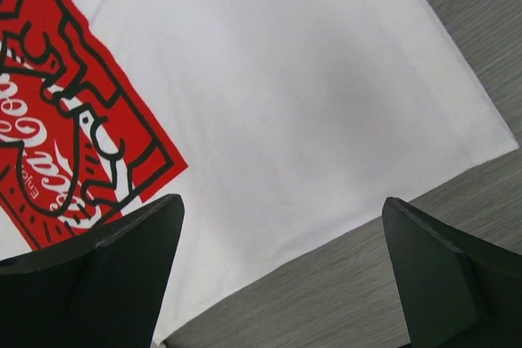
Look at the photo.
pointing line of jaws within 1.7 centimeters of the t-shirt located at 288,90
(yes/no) No.
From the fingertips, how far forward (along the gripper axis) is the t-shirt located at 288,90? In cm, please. Approx. 12.6 centimeters.
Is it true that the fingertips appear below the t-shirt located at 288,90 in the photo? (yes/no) Yes.
